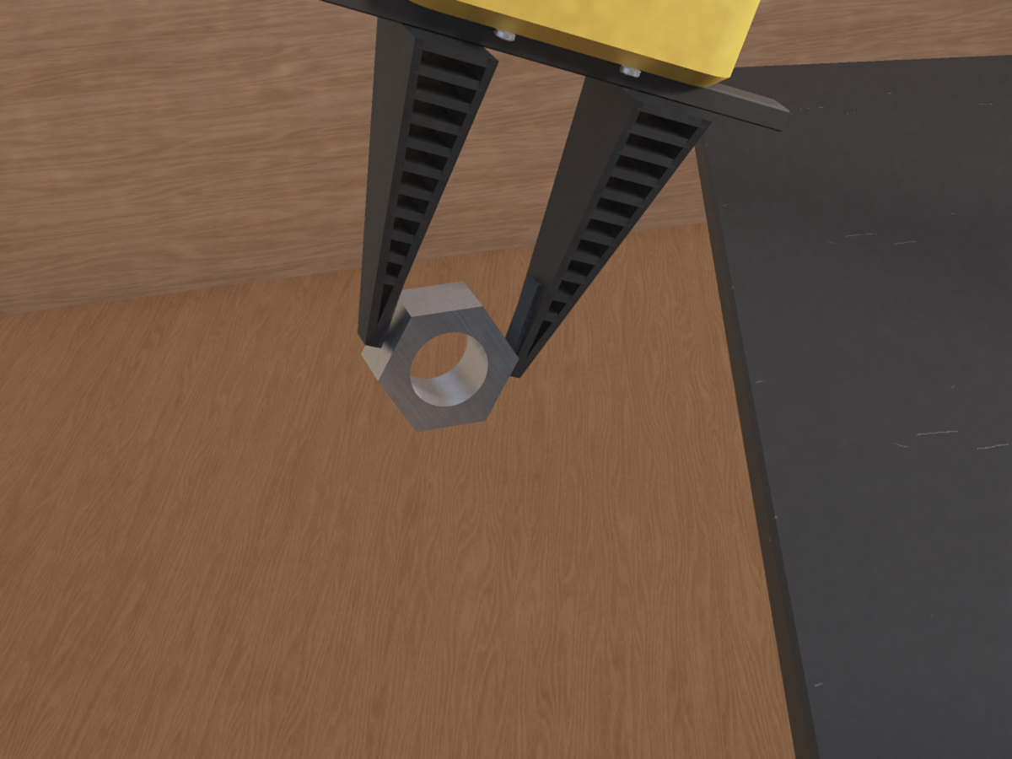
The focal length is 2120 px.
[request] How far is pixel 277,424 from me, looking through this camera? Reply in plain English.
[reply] Maybe 2.44 m.
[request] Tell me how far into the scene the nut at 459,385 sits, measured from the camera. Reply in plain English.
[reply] Its depth is about 0.54 m.
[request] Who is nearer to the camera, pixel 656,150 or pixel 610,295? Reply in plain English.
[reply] Pixel 656,150, by the look of it.
